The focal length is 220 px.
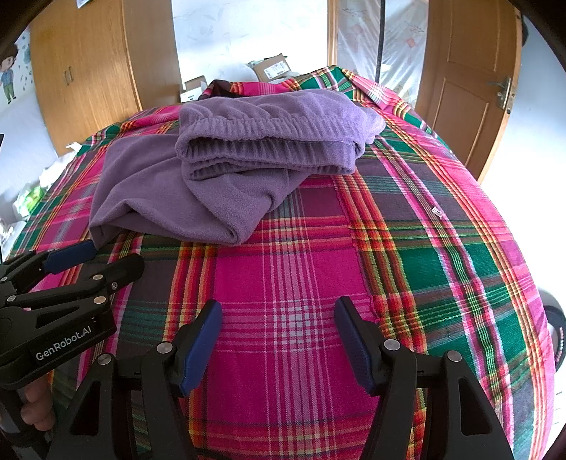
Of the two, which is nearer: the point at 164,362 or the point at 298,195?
the point at 164,362

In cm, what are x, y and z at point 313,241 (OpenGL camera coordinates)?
(2.2, -0.8, -15.8)

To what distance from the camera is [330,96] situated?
192 mm

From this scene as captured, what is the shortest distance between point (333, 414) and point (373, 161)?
0.25 m

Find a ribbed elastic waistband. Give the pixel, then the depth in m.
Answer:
[267,137], 0.154 m

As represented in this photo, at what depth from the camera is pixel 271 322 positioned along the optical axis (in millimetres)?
118

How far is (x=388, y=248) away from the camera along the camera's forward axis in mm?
151

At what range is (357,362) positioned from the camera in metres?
0.07

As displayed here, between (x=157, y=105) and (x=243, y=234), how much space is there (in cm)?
126.7

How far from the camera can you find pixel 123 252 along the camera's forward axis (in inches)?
6.08

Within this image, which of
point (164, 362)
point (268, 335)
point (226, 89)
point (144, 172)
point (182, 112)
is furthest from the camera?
point (226, 89)

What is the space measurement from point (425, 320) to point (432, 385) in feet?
0.21

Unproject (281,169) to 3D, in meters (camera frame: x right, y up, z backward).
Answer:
(-0.001, 0.049, -0.177)

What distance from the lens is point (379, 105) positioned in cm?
39.4

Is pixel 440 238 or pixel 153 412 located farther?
pixel 440 238

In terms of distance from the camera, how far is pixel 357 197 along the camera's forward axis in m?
0.19

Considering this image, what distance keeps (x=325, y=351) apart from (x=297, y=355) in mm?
15

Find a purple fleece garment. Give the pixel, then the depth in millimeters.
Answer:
(166, 191), 165 millimeters

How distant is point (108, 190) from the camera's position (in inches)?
6.75
